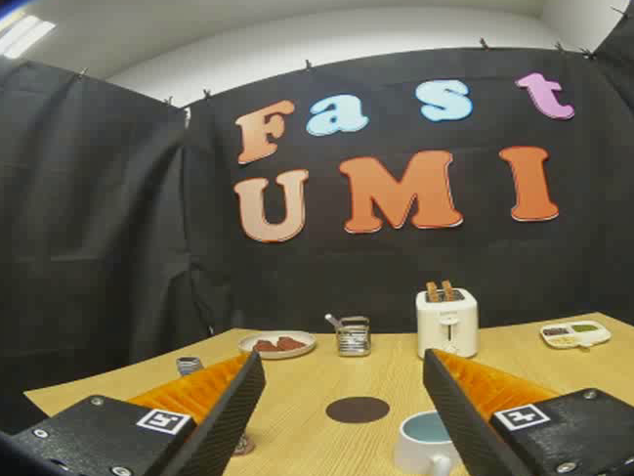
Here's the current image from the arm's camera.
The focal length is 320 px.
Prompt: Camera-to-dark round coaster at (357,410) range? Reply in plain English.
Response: That's 44.5 cm.

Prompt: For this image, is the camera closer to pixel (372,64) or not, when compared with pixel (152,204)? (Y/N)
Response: Y

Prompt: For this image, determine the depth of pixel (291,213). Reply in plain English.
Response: It's about 109.4 cm away.

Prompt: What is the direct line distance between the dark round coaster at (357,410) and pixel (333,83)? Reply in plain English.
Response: approx 114.9 cm

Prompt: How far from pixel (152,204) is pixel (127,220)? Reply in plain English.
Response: Around 14.6 cm.

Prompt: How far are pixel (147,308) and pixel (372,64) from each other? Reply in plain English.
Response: Roughly 135.8 cm.

